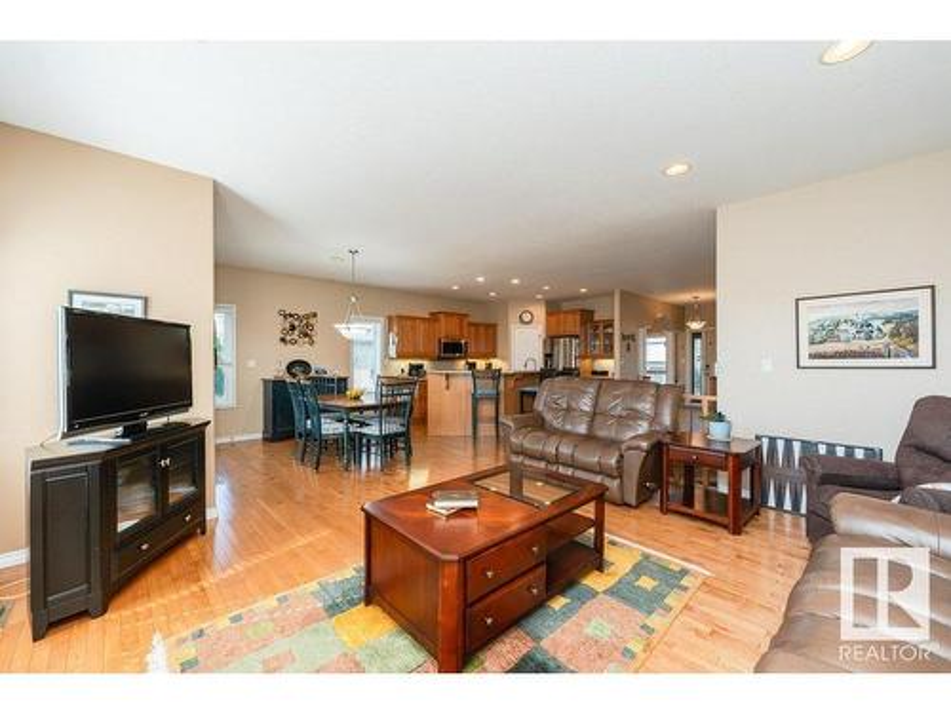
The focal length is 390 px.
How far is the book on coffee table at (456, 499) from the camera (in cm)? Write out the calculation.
Edges: (430, 500), (478, 500)
Real size ≈ 23.4 cm
Apparent size = 478 - 430 = 48 px
Distance = focal length · real size / apparent size = 390 · 23.4 / 48 = 190.1 cm
